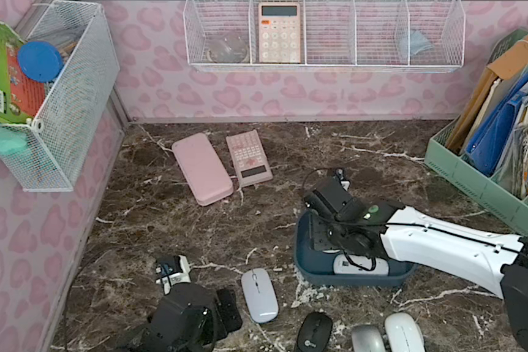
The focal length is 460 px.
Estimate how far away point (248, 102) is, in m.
1.231
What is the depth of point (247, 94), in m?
1.205
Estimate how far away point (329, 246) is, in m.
0.819
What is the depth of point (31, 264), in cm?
89.3
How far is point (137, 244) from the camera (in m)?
0.999
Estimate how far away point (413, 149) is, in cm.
116.3
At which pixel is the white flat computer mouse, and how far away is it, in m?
(408, 344), 0.829 m
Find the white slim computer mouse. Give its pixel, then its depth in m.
(263, 305), 0.897 m
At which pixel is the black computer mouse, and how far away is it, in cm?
(316, 327), 85.7 cm
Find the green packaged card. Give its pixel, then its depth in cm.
(5, 91), 71.0 cm
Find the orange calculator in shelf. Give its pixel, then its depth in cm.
(279, 22), 95.0 cm
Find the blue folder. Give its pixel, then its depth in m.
(483, 151), 1.011 m
